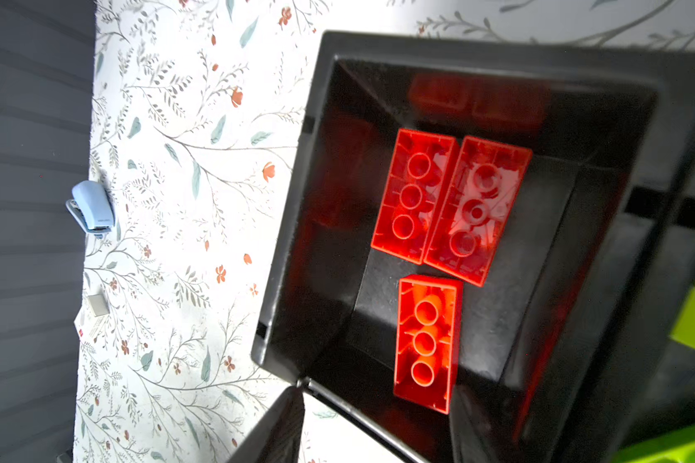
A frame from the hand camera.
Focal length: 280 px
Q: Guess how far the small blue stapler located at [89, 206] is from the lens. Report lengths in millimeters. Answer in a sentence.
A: From where the picture was taken, the small blue stapler located at [89, 206] is about 321 millimeters away.
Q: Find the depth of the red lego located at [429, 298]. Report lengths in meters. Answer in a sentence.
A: Relative to the camera, the red lego located at [429, 298] sits at a depth of 0.15 meters.
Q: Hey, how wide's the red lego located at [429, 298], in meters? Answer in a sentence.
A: The span of the red lego located at [429, 298] from edge to edge is 0.03 meters.
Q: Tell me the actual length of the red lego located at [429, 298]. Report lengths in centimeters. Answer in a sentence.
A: In real life, the red lego located at [429, 298] is about 7 centimeters long.
